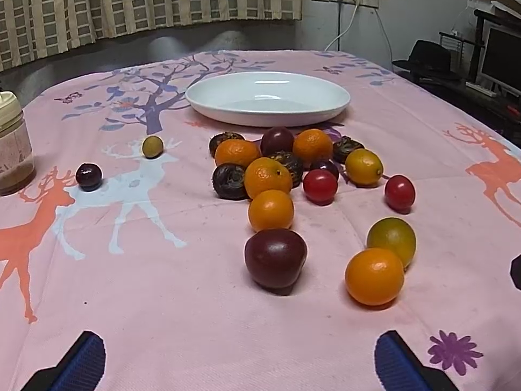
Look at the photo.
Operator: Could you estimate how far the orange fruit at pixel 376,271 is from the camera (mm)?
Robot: 189 mm.
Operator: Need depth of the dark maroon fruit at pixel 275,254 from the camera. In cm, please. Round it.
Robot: 20 cm.
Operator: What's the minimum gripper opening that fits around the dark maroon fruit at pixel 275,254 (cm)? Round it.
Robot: 4 cm.
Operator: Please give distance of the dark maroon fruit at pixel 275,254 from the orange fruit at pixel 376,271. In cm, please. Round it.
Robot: 6 cm.
